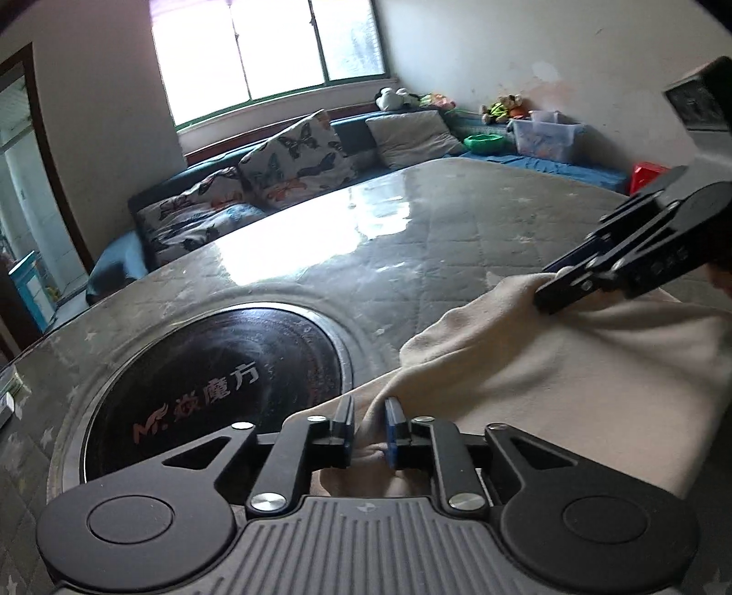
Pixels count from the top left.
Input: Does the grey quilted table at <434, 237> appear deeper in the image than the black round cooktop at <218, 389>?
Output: Yep.
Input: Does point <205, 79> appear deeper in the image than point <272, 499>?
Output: Yep.
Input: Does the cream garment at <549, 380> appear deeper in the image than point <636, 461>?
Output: Yep.
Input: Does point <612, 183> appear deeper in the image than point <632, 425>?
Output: Yep.
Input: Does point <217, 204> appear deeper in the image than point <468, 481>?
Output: Yep.
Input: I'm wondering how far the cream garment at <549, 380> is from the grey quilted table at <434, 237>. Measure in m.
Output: Around 0.224m, point to point.
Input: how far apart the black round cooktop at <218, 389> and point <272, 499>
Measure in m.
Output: Approximately 0.181m.
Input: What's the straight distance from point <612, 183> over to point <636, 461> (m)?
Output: ~1.723m
